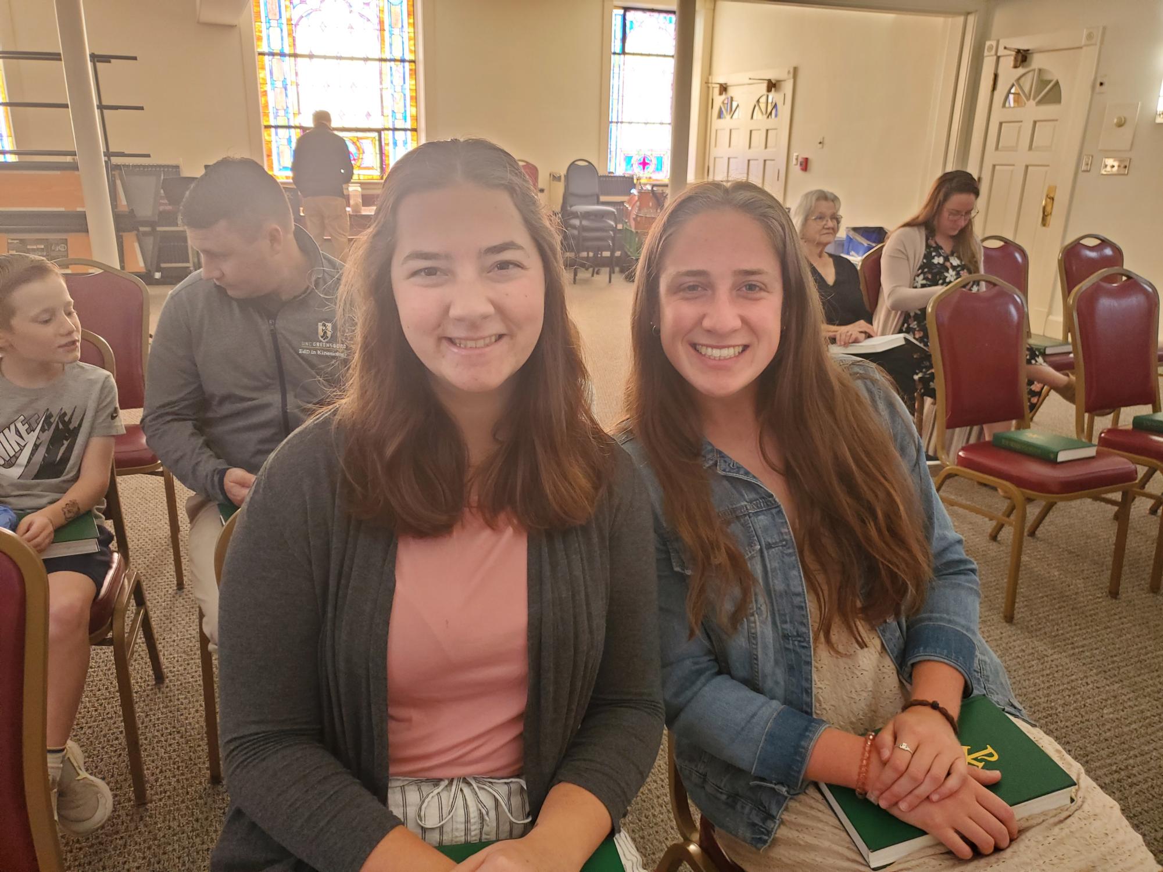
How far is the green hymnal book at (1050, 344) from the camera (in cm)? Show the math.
Edges: (1028, 341), (1072, 351)
Physical span ≈ 21.4 cm
Span in pixels = √((1072 − 1028)² + (351 − 341)²) = 45 px
Focal length ≈ 790 px
Distance from the camera = focal length × physical span / span in pixels = 790 × 21.4 / 45 = 375.7 cm
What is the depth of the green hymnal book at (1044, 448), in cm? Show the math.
Edges: (993, 435), (1095, 455)
Physical span ≈ 33.7 cm
Span in pixels = √((1095 − 993)² + (455 − 435)²) = 104 px
Distance from the camera = focal length × physical span / span in pixels = 790 × 33.7 / 104 = 256.0 cm
